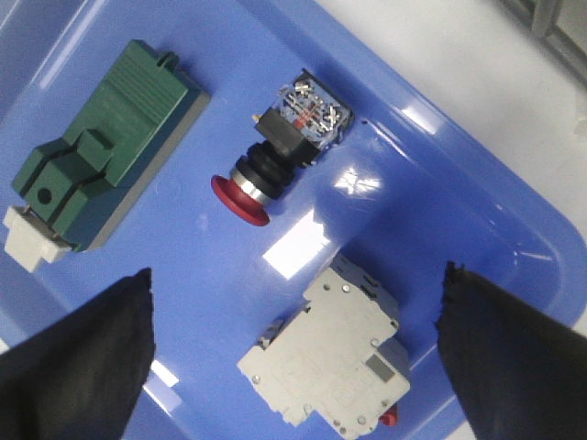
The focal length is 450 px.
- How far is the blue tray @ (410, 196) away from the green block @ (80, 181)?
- That's roughly 17.4 centimetres.
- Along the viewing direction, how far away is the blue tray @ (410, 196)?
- The camera is 23.9 centimetres from the blue tray @ (410, 196).
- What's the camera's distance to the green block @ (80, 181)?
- 23.7 centimetres.
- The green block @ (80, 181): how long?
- Maybe 10.7 centimetres.
